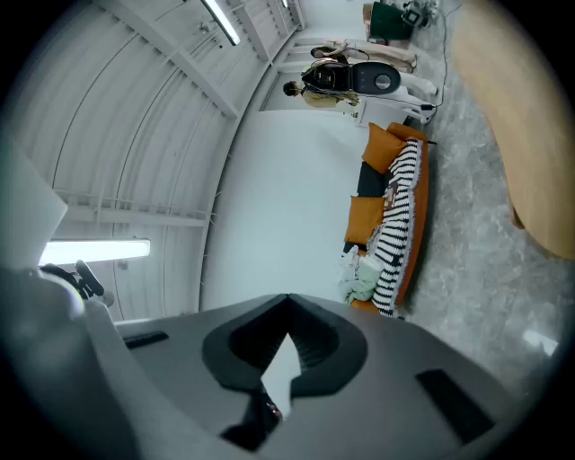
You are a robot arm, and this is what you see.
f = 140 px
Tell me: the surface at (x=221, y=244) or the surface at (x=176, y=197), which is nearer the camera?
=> The surface at (x=176, y=197).
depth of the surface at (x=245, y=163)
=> 1.73 m.
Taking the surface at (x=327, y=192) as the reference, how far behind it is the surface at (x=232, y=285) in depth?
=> 0.30 m.
